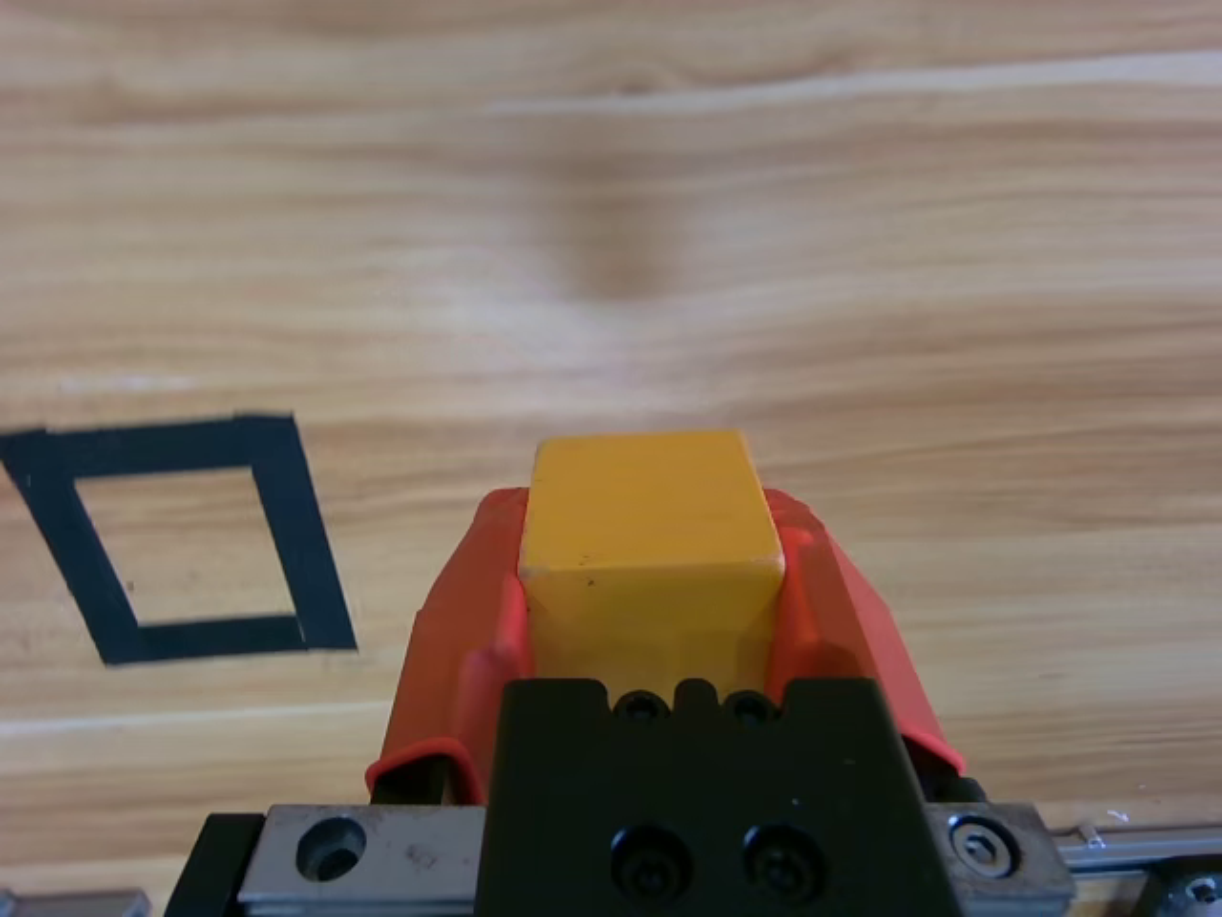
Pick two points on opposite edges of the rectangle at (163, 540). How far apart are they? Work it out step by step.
True size ≈ 10.0 cm
Edges: (50, 548), (325, 530)
Apparent size = √((325 − 50)² + (548 − 530)²) = 276 px
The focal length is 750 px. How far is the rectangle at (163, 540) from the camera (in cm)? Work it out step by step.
Depth = focal length × true size / apparent size = 750 × 10.0 / 276 = 27.2 cm
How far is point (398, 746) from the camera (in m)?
0.088
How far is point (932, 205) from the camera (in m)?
0.218
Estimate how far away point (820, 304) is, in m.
0.232
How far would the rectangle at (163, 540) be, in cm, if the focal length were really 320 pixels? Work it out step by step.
Depth = focal length × true size / apparent size = 320 × 10.0 / 276 = 11.6 cm
